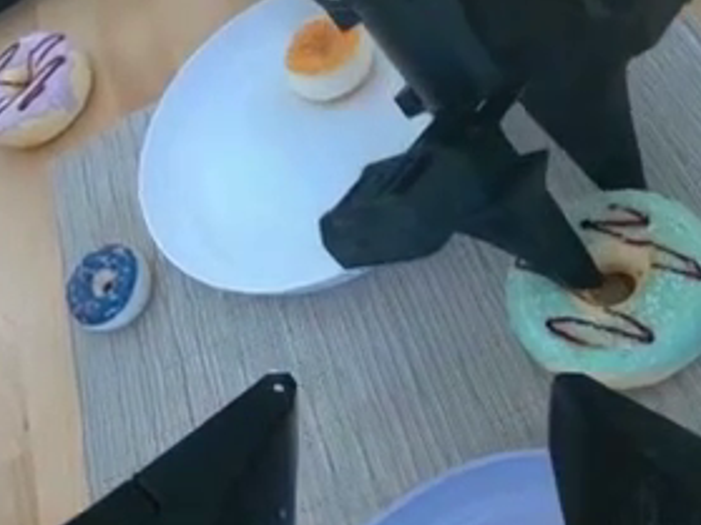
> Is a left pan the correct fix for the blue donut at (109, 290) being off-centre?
yes
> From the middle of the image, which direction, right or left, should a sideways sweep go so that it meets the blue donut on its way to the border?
left
